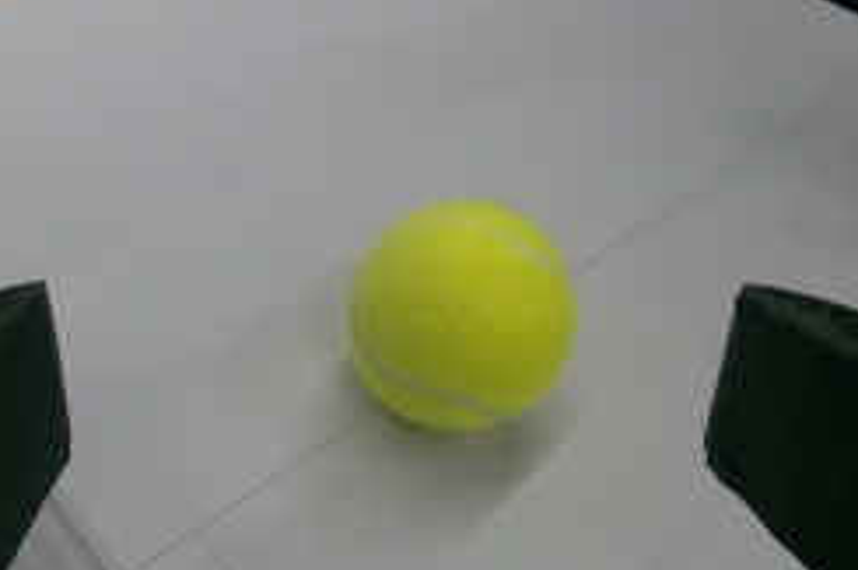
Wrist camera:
**Where in the image can you see a ball?**
(460, 316)

